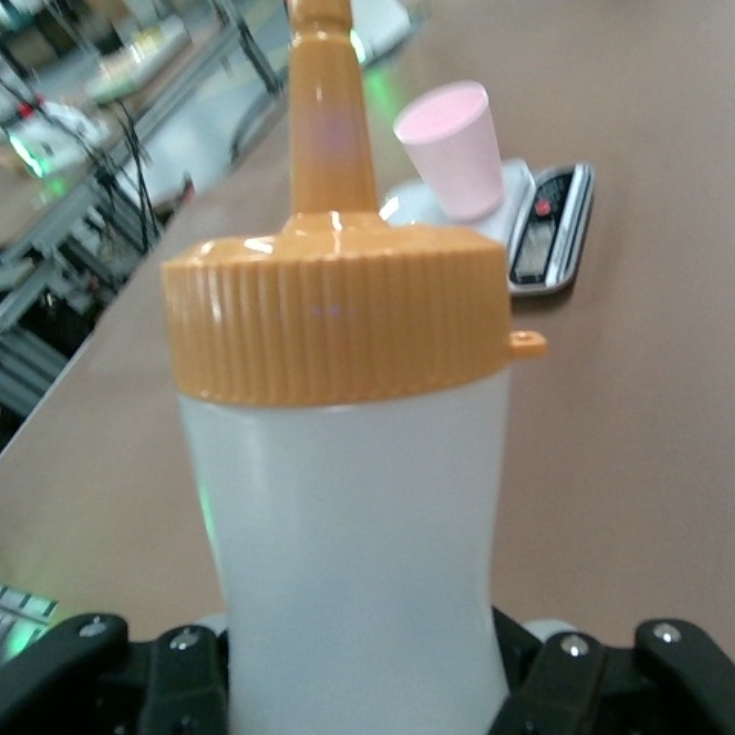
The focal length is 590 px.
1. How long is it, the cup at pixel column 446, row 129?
Somewhere around 107 mm.
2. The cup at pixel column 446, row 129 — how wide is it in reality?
Best guess: 65 mm.
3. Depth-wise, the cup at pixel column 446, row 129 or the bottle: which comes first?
Going with the bottle.
